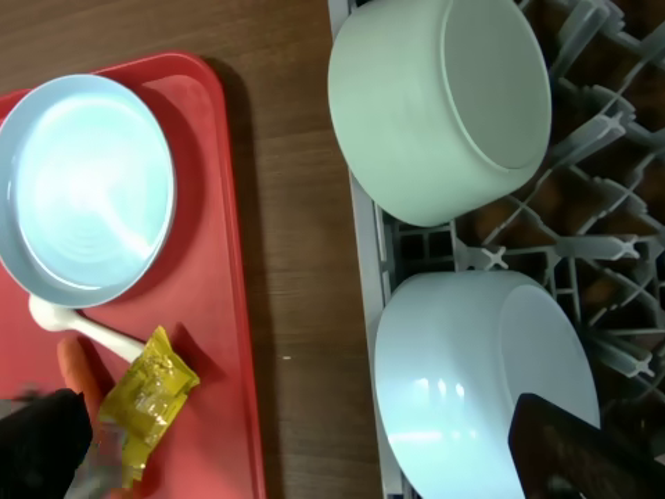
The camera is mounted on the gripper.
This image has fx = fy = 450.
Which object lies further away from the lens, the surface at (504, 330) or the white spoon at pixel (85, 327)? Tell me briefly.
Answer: Looks like the white spoon at pixel (85, 327).
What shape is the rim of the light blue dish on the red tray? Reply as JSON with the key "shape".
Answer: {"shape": "round"}
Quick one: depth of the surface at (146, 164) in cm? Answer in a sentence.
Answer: I'd say 34.1 cm.
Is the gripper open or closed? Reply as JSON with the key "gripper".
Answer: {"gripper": "open"}
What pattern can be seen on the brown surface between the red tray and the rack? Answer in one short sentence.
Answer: It has a wood grain pattern.
